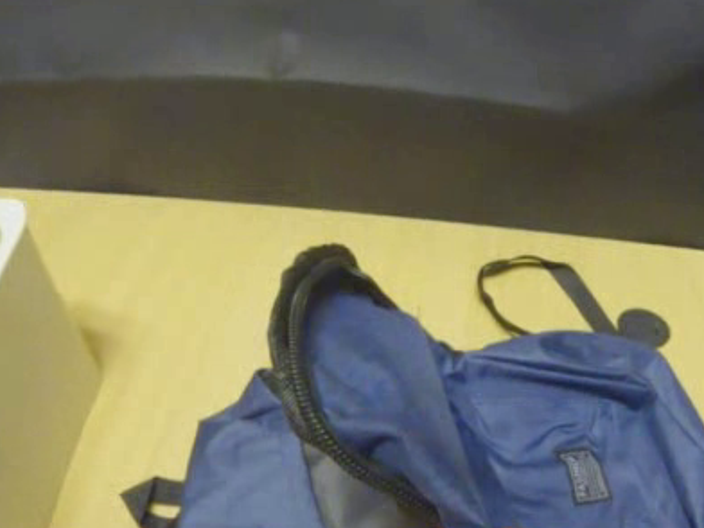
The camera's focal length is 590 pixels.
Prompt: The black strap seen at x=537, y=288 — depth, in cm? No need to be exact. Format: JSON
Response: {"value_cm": 59}

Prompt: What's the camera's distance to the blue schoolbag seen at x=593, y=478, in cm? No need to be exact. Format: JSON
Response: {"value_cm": 35}

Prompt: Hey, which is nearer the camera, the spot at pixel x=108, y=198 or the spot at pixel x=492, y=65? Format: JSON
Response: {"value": "spot at pixel x=492, y=65"}

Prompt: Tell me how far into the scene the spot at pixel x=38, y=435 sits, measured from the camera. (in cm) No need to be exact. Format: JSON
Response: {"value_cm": 40}

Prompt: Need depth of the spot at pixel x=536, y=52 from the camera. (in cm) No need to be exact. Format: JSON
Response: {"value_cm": 51}

